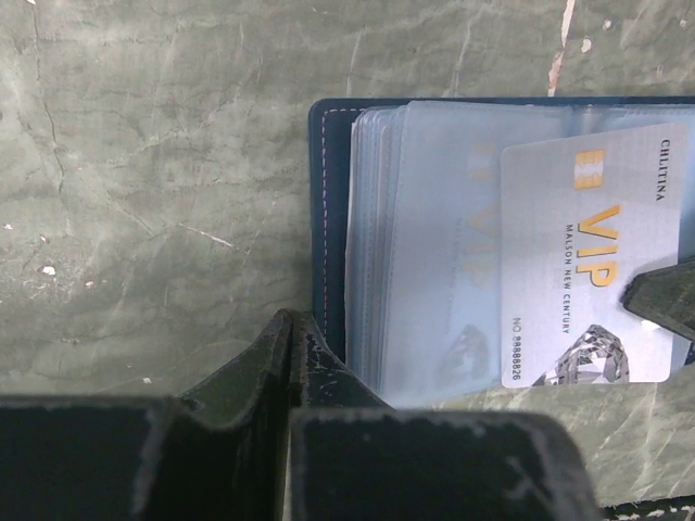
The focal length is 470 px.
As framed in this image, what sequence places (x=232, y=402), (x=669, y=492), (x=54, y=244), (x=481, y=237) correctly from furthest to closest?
(x=669, y=492) → (x=481, y=237) → (x=54, y=244) → (x=232, y=402)

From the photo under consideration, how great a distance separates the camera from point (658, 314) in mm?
152

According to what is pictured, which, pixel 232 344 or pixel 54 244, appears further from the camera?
pixel 232 344

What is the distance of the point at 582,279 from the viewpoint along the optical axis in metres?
0.156

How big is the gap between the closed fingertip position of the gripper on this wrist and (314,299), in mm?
9

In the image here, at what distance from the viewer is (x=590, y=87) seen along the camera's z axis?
6.20 inches

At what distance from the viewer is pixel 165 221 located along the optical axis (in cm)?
13.1

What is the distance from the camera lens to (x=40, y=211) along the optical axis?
12.0cm

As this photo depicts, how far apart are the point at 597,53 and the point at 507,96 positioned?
0.033 m

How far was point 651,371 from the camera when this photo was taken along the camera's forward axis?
0.167m

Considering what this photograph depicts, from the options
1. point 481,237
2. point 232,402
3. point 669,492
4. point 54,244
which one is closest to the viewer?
point 232,402

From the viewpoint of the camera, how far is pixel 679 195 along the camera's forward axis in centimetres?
15.3

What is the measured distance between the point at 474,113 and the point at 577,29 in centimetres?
5.2

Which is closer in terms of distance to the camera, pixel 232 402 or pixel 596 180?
pixel 232 402

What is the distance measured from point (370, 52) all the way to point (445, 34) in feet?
0.077

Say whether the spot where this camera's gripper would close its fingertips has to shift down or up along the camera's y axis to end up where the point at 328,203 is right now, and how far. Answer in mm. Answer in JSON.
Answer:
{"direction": "up", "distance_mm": 36}

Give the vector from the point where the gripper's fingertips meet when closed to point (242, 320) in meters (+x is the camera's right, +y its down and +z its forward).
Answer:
(-0.016, 0.001, -0.001)

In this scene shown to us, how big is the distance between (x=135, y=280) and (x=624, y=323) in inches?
6.23

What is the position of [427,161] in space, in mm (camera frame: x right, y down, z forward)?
(22, -27, 131)

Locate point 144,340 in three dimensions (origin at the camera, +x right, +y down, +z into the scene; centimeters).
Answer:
(-6.2, 2.5, 14.0)

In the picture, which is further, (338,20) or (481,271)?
(481,271)

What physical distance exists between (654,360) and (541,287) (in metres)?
0.051

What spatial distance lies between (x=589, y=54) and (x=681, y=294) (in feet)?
0.262

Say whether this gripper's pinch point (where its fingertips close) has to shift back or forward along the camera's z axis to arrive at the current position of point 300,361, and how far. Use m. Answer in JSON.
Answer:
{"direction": "back", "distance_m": 0.050}

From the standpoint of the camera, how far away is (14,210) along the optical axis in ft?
0.387

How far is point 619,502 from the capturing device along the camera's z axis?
0.764 feet

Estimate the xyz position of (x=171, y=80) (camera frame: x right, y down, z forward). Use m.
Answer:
(-0.047, -0.047, 0.120)
